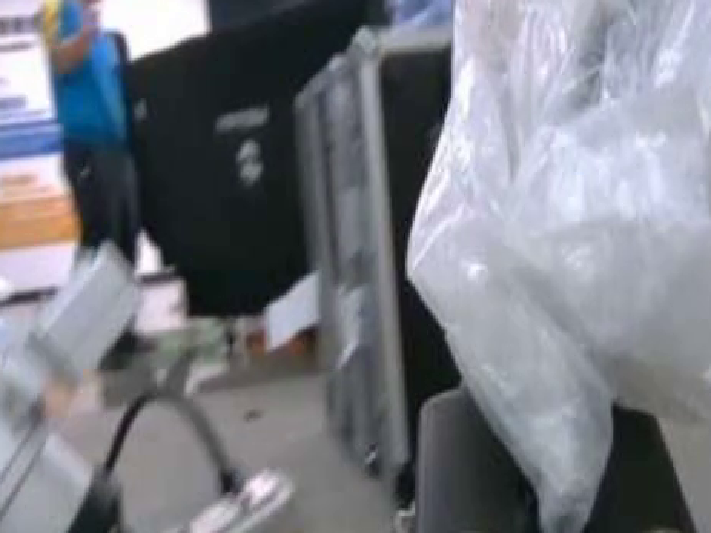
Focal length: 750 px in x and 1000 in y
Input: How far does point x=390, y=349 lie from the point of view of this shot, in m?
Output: 1.416m
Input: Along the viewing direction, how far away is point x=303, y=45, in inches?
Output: 112.4in
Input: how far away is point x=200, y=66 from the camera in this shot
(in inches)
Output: 125.2in
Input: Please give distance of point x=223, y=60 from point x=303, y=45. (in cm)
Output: 41.7cm
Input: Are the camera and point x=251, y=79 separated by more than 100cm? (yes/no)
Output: Yes
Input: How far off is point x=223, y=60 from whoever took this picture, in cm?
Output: 311.4cm
